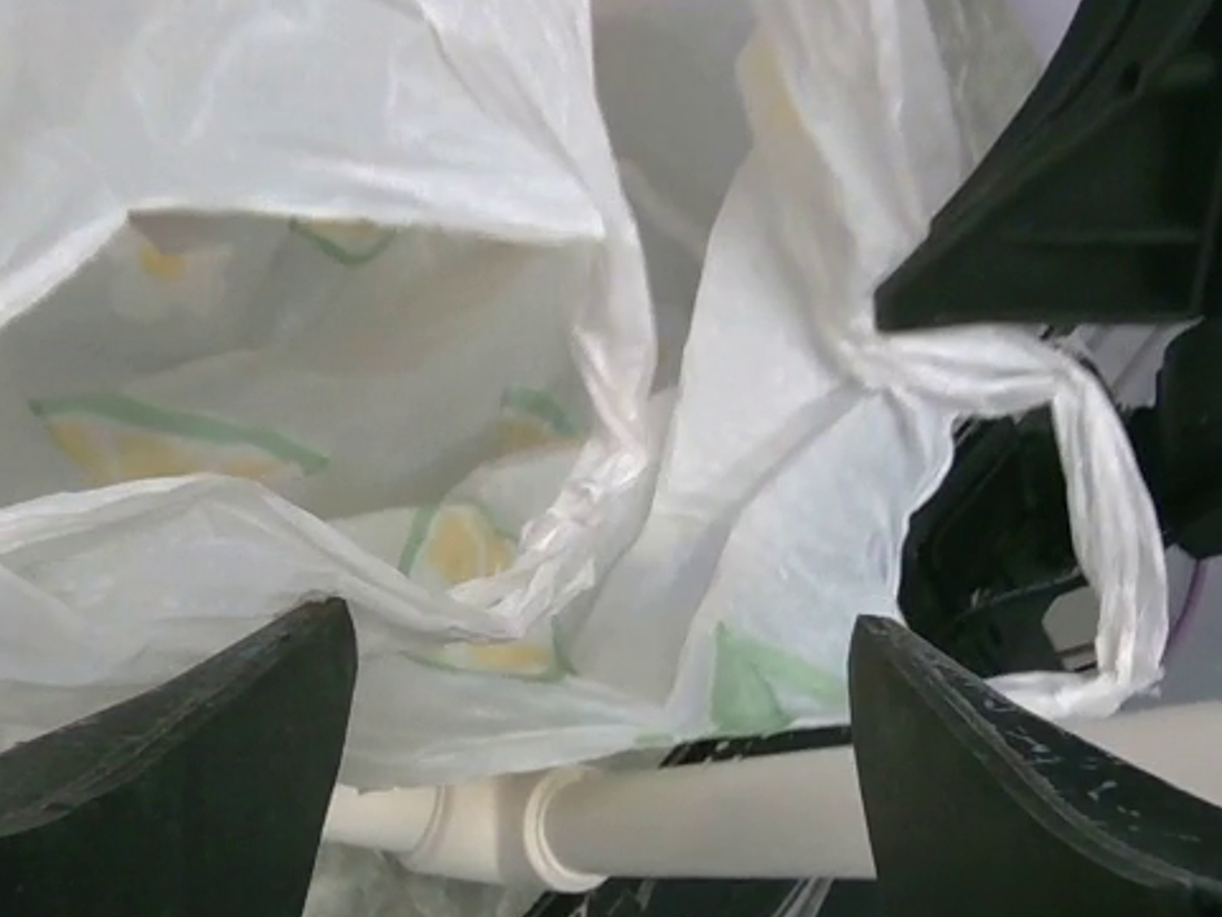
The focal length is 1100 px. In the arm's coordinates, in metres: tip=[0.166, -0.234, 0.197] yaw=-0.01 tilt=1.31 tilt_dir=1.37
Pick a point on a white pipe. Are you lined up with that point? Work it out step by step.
White pipe: at (765, 809)
Spot straight below the gripper: (417, 694)
Gap right in the picture ≈ 0.083 m
Gap up in the picture ≈ -0.014 m
Picture right, in the arm's axes = (cos(yaw), sin(yaw)) = (cos(-0.01), sin(-0.01)) = (1.000, -0.010)
Picture up, in the arm's axes = (-sin(yaw), cos(yaw)) = (0.010, 1.000)
Move = gap right × picture right + gap up × picture up = 0.083 × (1.000, -0.010) + (-0.014) × (0.010, 1.000) = (0.083, -0.015) m
Target = tip + move = (0.166, -0.234) + (0.083, -0.015) = (0.249, -0.249) m
Length of the move = √(0.083² + (-0.015)²) = 0.084 m
Lined up (within 0.02 m)? 0.084 ≥ 0.02, so no
